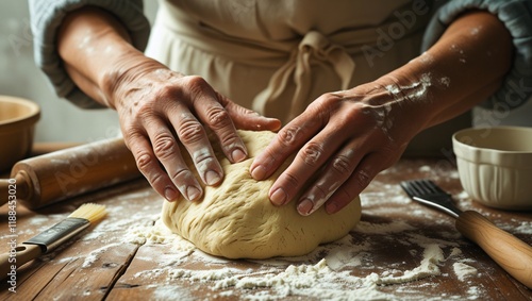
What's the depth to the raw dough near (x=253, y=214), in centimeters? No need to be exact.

~100 centimeters

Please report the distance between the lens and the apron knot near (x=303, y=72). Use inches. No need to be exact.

~50 inches

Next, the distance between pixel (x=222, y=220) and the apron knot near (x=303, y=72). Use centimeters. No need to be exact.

~34 centimeters

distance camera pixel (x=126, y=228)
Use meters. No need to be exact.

~1.09 meters

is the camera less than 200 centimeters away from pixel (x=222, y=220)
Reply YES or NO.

YES

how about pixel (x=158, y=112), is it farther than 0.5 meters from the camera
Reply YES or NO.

YES

